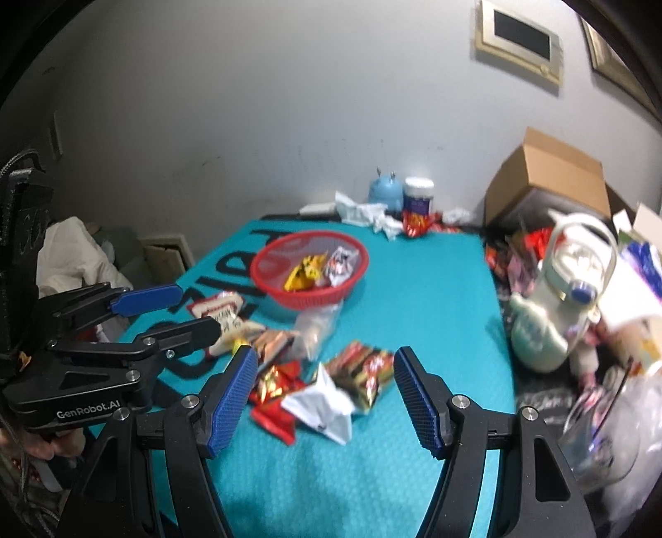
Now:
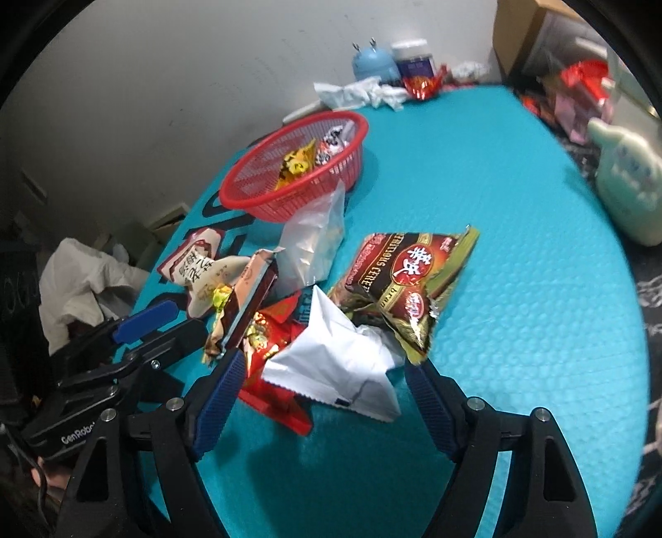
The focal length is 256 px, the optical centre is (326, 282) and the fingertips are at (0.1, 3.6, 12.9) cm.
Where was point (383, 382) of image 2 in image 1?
[347, 418]
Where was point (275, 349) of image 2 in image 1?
[280, 391]
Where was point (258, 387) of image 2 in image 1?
[269, 411]
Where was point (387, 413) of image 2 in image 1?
[344, 437]
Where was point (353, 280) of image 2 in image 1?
[342, 366]
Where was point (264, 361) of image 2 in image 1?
[272, 397]
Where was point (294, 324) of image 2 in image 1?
[297, 379]
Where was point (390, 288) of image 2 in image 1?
[361, 374]
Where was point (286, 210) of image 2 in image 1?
[299, 303]
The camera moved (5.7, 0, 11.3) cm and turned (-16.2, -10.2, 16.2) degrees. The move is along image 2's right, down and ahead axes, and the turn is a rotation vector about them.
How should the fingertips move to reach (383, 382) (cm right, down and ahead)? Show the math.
Match in image 1: (347, 418)
Lens distortion: too large to triangulate
Estimated depth: about 11.4 cm
Right of the camera: about 2.7 cm
Down from the camera: about 4.8 cm
From the fingertips = (right, down, depth) - fingertips = (2.7, 4.8, 11.4) - (0.1, 3.6, 12.9) = (2.6, 1.2, -1.5) cm
Between the fingers? maybe
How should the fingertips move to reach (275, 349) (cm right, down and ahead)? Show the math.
Match in image 1: (280, 391)
Lens distortion: small
Without the rotation = (280, 391) rotated by (16.2, 10.2, -16.2) degrees = (347, 315)
Parallax in x = 347 - 275 = 72 px
Pixels from centre = 347 - 326 = 21 px
Depth = (focal length * move right - pixels from centre * move ahead) / parallax = (256 * 5.7 - 21 * 11.3) / 72 = (1459.2 - 237.3) / 72 = 1221.9 / 72 = 17.0 cm
Right of the camera: about -3.5 cm
Down from the camera: about 4.6 cm
From the fingertips = (right, down, depth) - fingertips = (-3.5, 4.6, 17.0) - (0.1, 3.6, 12.9) = (-3.6, 1.0, 4.1) cm
Between the fingers? no
